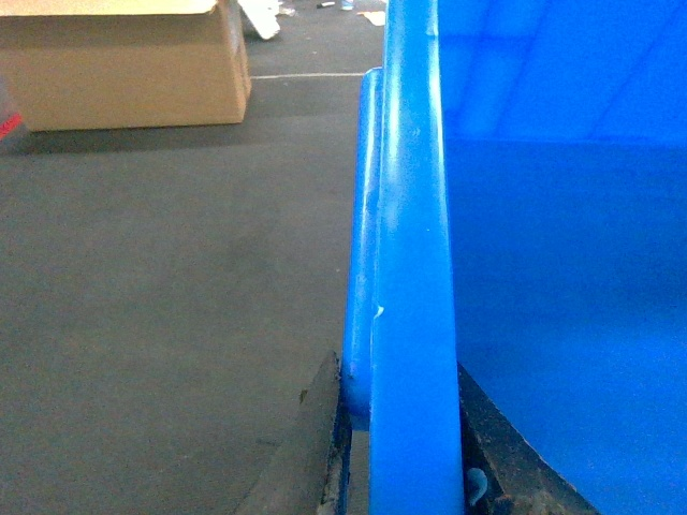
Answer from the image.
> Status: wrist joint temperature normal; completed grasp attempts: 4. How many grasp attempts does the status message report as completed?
The status message reports 4 completed grasp attempts.
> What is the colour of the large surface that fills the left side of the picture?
Dark grey
> What's the distance to the dark floor at <162, 302> from the camera position (centimeters)? Use a full sentence.
Judging by eye, the dark floor at <162, 302> is 53.0 centimeters from the camera.
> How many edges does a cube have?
A cube has twelve edges.
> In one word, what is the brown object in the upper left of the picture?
Box
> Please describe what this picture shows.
A long, glossy blue object stands close to the camera between dark gripper fingers, with a grey surface on the left, a large blue area on the right and a brown cardboard box in the background.
